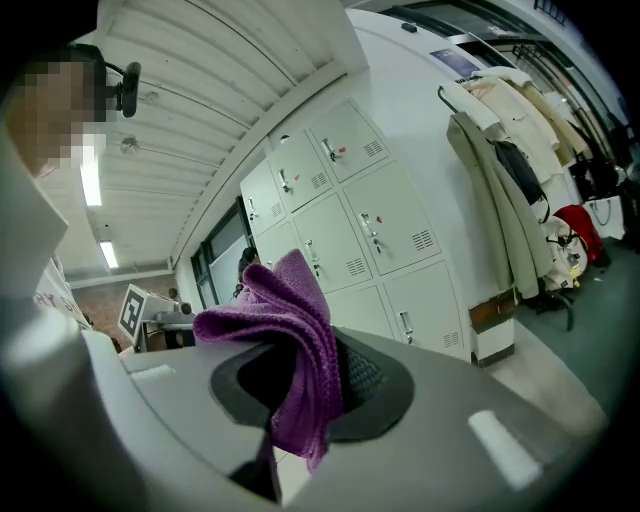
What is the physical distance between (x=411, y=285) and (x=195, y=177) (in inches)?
109.60

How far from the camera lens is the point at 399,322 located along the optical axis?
22.75 inches

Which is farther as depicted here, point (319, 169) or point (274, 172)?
point (274, 172)

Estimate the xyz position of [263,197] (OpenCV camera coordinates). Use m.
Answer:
(-0.341, -0.350, 0.881)

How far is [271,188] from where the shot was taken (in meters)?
0.850

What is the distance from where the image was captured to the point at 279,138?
1.429m

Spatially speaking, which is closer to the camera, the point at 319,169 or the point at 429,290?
the point at 429,290

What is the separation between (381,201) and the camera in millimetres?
590

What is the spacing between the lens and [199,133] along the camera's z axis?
117.9 cm

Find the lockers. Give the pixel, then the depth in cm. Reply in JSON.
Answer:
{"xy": [371, 225], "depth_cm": 61.5}

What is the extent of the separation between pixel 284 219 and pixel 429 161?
3.470 ft

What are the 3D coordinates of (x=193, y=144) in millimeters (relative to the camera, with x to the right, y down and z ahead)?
(-1491, -1306, 1260)

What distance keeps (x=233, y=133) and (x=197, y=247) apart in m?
2.875

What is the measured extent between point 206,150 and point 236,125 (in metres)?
0.509

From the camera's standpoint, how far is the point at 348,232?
66.3 cm

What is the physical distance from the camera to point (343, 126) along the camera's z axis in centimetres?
63.2

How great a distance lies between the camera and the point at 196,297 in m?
3.168

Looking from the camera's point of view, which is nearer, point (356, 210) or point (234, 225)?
point (356, 210)

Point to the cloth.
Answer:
(293, 334)
